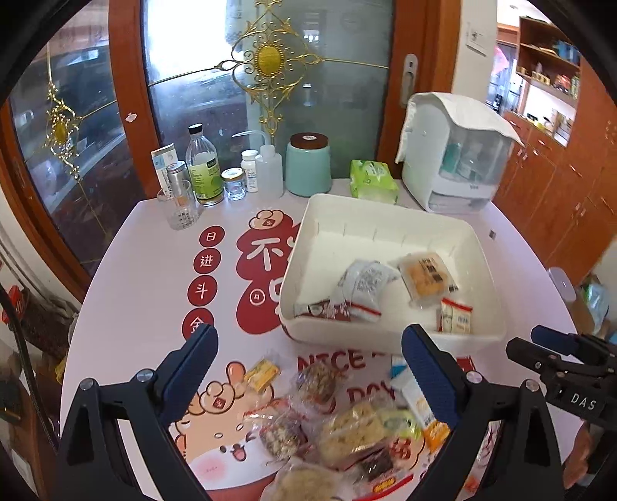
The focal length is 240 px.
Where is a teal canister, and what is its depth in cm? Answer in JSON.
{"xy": [307, 162], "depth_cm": 49.1}
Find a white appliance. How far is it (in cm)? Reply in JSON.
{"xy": [457, 145], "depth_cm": 40.5}
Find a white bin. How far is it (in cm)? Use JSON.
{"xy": [341, 230], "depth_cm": 45.8}
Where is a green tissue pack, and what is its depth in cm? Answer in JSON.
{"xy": [373, 183], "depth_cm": 49.4}
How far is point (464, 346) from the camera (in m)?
0.25
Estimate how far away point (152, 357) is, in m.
0.29
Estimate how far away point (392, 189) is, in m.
0.49
